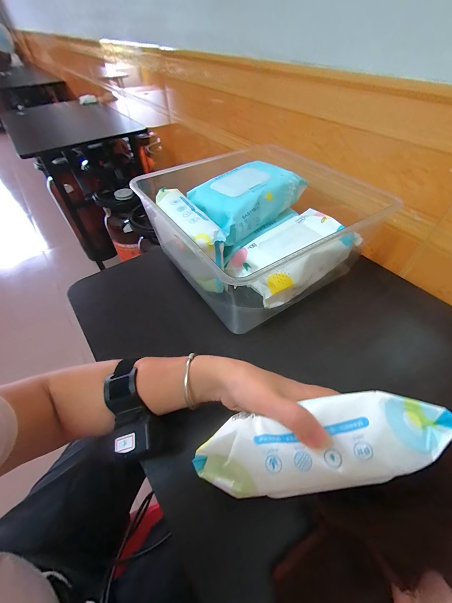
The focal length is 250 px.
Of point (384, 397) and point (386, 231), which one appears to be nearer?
point (384, 397)

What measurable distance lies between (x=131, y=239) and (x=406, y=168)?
955 millimetres

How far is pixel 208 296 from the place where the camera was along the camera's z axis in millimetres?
421

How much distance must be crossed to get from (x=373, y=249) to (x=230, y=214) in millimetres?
301

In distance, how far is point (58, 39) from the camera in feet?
4.30

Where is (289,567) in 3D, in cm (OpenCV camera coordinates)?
(5.3, 22.0, 20.8)

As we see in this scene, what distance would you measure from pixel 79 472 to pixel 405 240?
672 millimetres

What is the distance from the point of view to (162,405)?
10.34 inches

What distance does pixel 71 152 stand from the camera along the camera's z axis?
1.20 meters

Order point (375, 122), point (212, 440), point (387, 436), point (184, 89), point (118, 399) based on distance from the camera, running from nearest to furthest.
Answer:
1. point (387, 436)
2. point (212, 440)
3. point (118, 399)
4. point (375, 122)
5. point (184, 89)

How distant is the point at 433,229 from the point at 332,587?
0.46m

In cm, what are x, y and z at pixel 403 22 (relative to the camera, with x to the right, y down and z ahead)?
(91.5, -143.4, 129.7)

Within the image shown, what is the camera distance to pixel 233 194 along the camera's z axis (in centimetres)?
41.2

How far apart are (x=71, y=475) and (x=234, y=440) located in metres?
0.37

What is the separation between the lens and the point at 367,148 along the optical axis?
45.3 cm

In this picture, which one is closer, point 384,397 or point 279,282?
point 384,397

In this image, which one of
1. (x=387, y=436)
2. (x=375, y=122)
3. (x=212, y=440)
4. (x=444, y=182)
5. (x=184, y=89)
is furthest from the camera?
(x=184, y=89)

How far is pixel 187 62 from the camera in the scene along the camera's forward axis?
2.333ft

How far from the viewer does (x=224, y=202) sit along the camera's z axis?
408 millimetres

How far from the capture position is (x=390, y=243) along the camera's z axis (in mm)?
464

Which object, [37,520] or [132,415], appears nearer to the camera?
[132,415]

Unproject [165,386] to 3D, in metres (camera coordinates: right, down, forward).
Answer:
(-0.063, 0.088, 0.262)

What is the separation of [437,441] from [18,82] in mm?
2495
